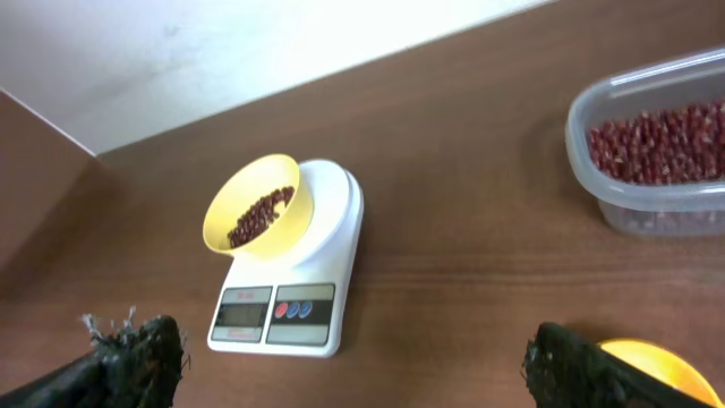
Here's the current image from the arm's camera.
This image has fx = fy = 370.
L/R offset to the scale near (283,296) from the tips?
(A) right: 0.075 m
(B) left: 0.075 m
B
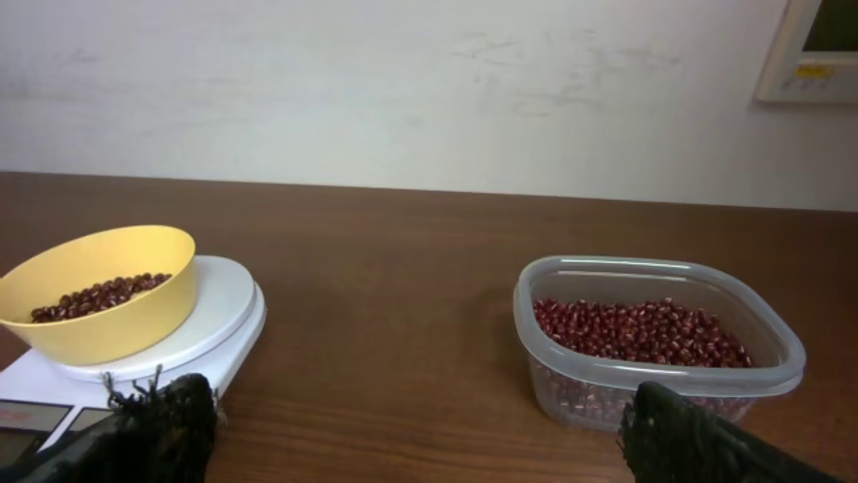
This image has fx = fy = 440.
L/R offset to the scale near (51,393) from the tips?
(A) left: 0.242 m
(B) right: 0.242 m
A
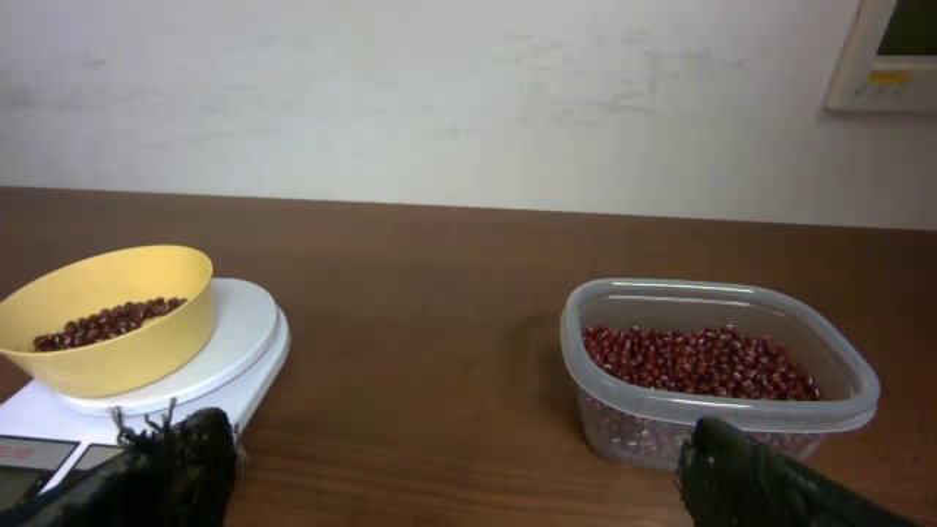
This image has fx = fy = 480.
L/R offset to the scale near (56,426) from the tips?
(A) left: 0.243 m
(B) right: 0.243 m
A
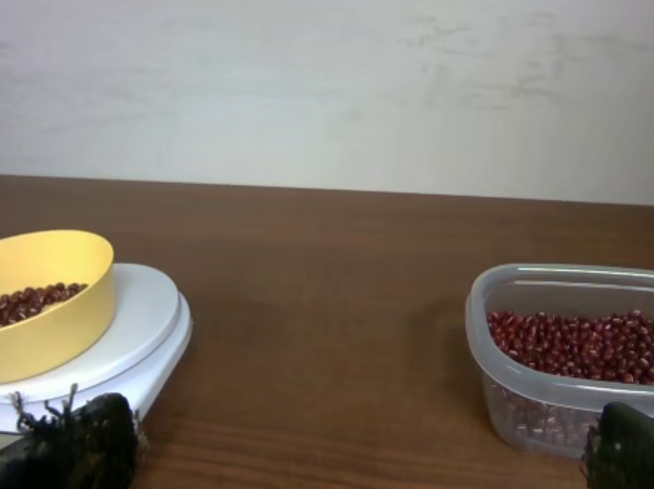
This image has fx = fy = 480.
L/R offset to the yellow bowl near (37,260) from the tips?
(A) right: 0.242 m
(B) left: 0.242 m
B
